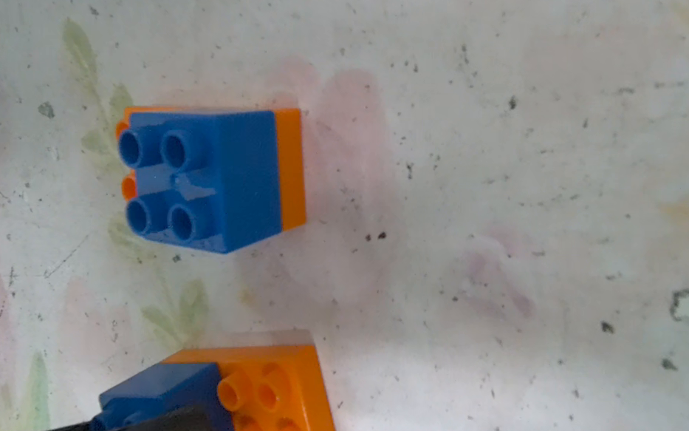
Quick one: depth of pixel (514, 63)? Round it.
11 centimetres

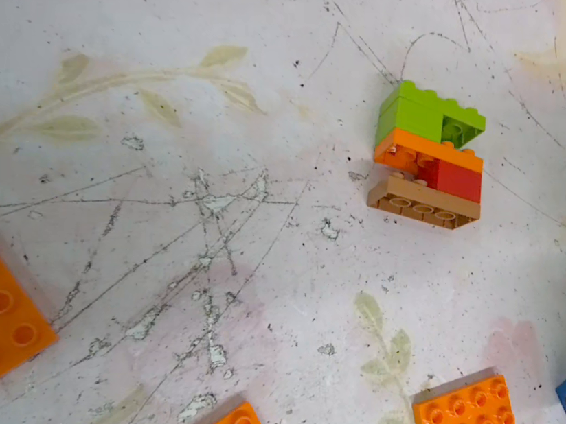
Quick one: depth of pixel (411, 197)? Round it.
26 centimetres

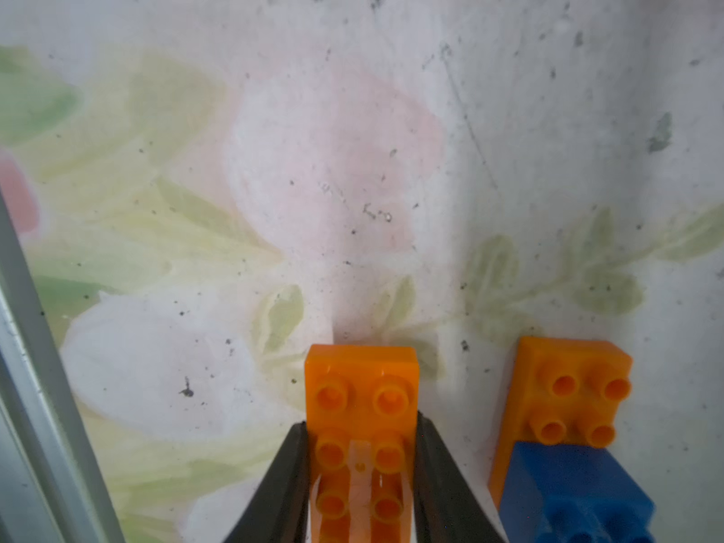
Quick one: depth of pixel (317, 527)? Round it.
9 centimetres

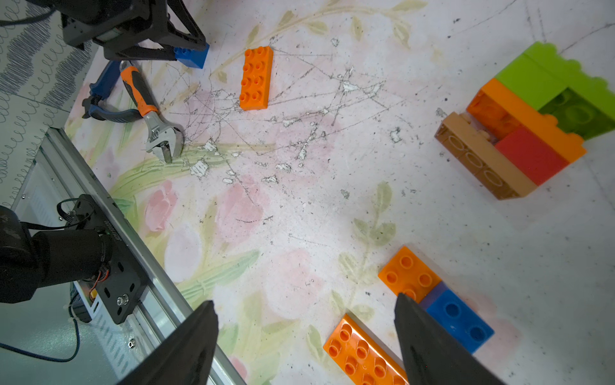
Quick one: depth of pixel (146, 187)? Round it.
30 centimetres

